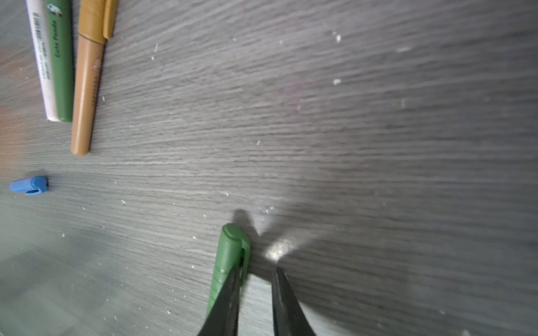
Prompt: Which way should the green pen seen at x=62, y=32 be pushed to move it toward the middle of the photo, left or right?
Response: Right.

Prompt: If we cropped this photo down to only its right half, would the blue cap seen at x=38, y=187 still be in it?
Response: No.

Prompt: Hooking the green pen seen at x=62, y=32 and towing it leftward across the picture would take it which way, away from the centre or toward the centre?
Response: Away from the centre.

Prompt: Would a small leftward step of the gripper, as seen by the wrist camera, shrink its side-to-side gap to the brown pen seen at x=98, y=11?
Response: Yes.

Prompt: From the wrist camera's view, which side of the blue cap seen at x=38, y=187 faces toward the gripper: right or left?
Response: Right.

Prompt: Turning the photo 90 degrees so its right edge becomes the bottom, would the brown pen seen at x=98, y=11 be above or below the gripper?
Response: Above.

